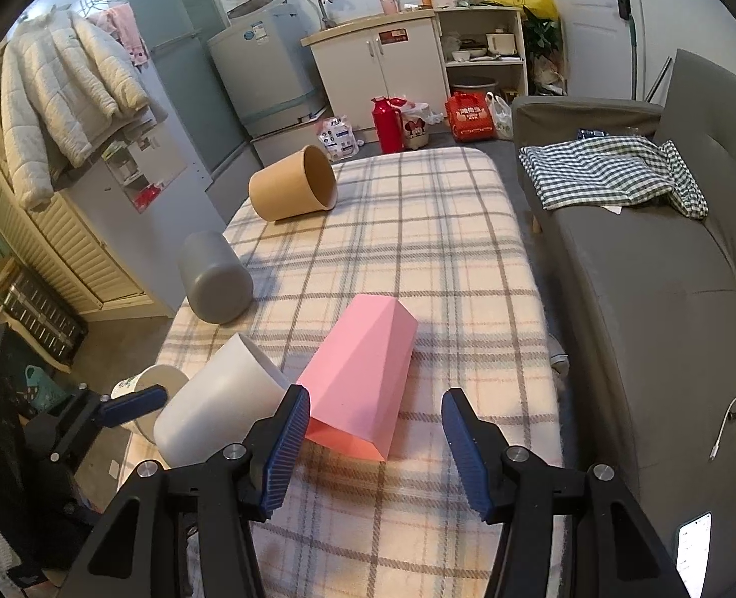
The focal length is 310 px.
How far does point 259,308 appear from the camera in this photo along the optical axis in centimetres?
30.3

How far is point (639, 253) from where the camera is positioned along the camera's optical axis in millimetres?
435

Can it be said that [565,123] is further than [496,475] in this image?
Yes

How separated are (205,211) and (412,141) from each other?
3.799 ft

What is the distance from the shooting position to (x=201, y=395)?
0.545 feet

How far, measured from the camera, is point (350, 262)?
1.014 feet

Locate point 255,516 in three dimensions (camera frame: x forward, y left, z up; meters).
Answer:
(0.062, 0.030, -0.056)

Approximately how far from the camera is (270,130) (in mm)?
1701

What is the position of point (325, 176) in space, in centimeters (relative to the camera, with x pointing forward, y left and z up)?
(38.5, 5.6, 16.1)

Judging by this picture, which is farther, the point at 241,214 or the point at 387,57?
the point at 387,57

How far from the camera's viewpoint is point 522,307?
0.732 ft

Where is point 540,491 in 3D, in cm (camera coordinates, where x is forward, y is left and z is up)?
(5.8, -4.3, -4.8)

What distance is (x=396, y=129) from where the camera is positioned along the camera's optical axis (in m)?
1.42

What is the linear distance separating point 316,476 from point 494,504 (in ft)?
0.52

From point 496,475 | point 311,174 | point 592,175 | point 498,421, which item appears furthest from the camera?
point 592,175

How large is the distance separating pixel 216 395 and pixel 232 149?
6.372ft

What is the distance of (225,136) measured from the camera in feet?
5.16

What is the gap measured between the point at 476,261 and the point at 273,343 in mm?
197

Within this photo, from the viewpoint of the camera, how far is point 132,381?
19.5 centimetres

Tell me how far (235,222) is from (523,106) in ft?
2.77

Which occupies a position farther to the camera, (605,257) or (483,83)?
(483,83)

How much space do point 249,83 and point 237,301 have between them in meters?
1.83

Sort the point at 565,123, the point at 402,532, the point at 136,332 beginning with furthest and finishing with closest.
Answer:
the point at 136,332 → the point at 565,123 → the point at 402,532
